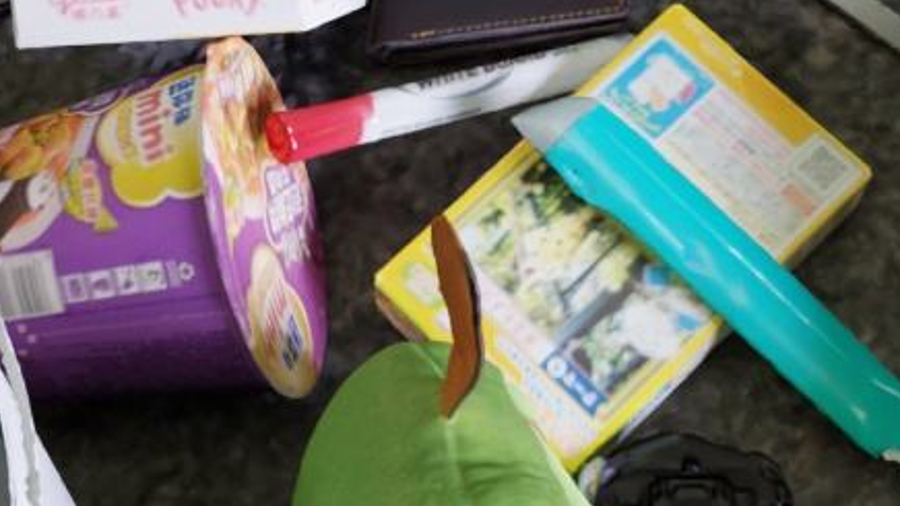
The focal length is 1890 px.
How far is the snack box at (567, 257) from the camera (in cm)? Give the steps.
Opposite edges: (407, 339), (714, 32)
True size ~ 13.7 cm
Size in the image = sqrt((714 - 407)**2 + (339 - 32)**2) = 434 px
Distance = focal length * true size / size in the image = 1890 * 13.7 / 434 = 59.7 cm
